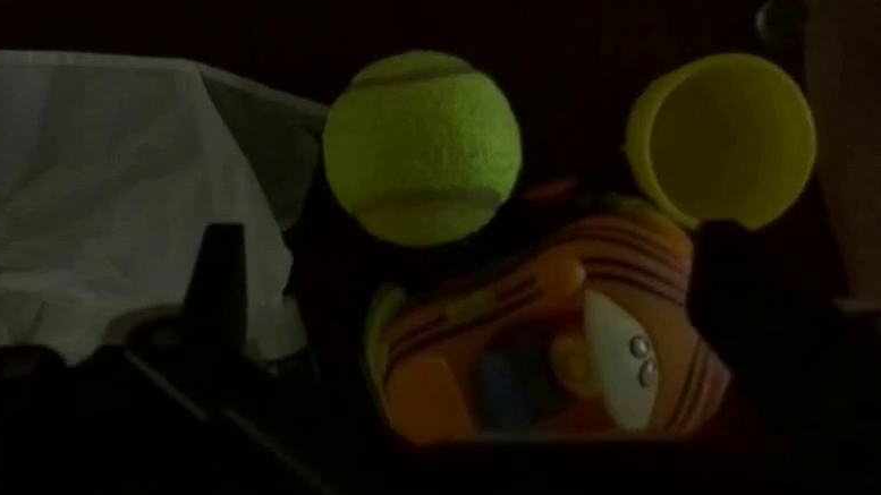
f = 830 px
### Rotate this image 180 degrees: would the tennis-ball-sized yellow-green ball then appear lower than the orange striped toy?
Yes

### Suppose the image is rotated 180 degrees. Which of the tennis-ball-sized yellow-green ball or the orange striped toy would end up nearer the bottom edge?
The tennis-ball-sized yellow-green ball

